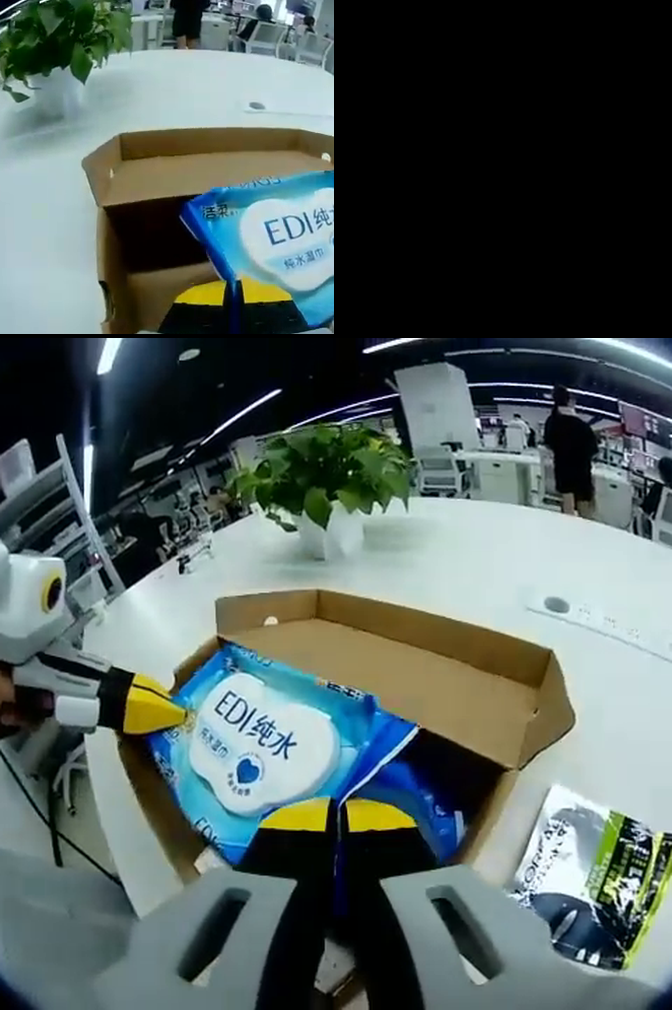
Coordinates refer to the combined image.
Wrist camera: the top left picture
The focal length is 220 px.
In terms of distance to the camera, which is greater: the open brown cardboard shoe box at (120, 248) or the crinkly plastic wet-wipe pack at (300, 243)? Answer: the open brown cardboard shoe box
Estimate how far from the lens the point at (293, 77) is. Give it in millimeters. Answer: about 683mm
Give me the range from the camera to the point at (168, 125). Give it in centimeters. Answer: about 41.5cm
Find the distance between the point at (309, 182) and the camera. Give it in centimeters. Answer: about 14.6cm
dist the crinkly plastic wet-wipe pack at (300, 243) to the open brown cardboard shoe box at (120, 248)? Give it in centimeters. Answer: about 15.5cm
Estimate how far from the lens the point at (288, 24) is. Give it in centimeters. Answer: about 254.5cm
